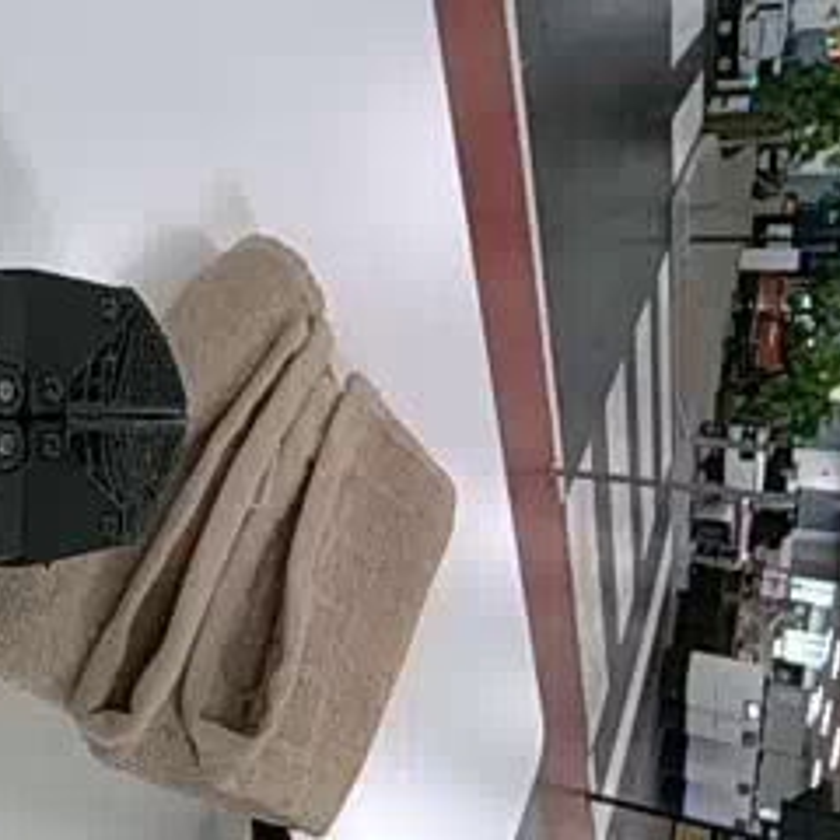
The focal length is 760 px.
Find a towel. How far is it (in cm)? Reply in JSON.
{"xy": [372, 561], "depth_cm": 33.8}
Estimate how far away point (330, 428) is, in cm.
32.0
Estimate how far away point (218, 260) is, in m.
0.305
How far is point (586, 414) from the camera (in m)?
4.216
